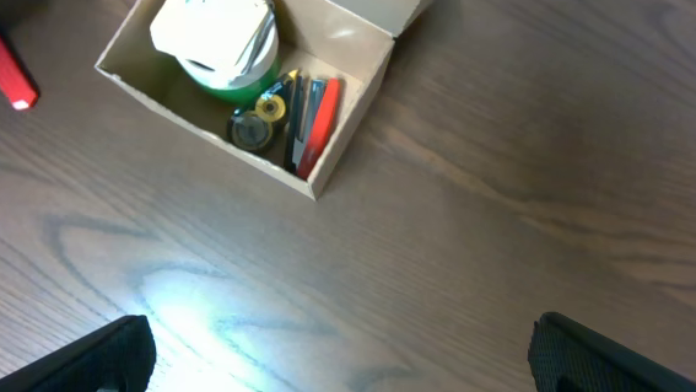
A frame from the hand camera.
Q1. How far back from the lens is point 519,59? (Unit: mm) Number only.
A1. 418

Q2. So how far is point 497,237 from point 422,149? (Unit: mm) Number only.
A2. 114

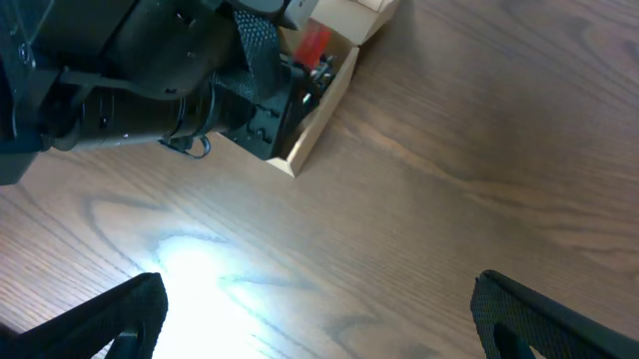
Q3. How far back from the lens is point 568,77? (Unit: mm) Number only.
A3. 413

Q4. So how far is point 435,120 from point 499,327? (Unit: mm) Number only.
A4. 355

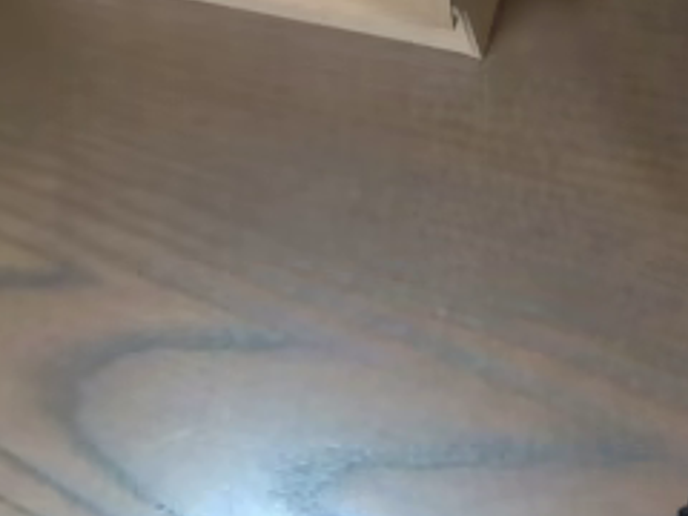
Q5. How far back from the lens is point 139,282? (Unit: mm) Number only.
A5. 327

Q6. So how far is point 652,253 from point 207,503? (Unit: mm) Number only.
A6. 163

